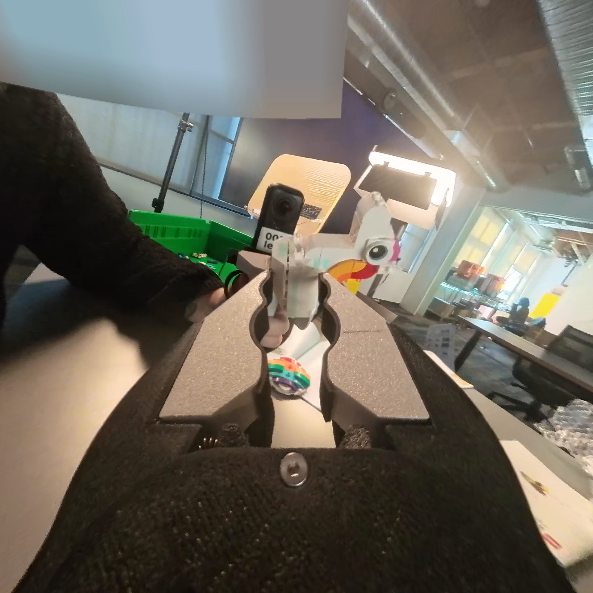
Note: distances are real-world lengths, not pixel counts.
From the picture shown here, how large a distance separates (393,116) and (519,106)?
2.55 meters

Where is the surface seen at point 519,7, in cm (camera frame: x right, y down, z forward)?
(188.3, -243.5, 209.6)

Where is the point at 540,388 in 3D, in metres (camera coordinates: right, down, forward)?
(2.100, 0.795, 2.145)

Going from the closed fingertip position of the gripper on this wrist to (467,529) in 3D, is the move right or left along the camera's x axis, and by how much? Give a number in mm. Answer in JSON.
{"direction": "right", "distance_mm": 29}

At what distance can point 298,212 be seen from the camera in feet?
0.96

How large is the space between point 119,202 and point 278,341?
0.28m

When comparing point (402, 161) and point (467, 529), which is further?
point (402, 161)

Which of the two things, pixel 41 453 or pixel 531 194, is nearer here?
pixel 41 453

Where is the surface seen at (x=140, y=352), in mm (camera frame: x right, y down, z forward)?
(-178, 64, 283)

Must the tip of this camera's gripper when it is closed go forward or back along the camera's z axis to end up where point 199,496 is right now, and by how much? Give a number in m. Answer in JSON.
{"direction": "back", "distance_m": 0.107}

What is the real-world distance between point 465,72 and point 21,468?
4.31 meters

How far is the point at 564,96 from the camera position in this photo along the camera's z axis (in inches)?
105.22

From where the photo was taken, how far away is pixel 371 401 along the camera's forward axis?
67 millimetres

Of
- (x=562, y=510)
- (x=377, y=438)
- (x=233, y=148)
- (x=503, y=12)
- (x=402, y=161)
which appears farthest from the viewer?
(x=503, y=12)

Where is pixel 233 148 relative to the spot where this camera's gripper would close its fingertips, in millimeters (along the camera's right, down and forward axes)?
(-377, -874, 1340)

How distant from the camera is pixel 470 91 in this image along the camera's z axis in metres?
3.03

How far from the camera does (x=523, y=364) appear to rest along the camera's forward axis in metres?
2.42

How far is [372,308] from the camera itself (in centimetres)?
72.3

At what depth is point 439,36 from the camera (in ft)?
8.29

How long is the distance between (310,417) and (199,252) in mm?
580

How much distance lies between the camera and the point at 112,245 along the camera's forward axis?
12.07 inches

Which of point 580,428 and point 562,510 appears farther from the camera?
point 580,428

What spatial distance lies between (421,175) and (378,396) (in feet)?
2.14

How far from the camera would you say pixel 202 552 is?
40mm

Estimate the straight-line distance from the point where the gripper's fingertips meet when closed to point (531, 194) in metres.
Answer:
5.88

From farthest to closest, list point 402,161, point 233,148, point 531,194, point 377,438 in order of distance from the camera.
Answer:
1. point 531,194
2. point 233,148
3. point 402,161
4. point 377,438

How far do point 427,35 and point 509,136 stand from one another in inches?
78.27
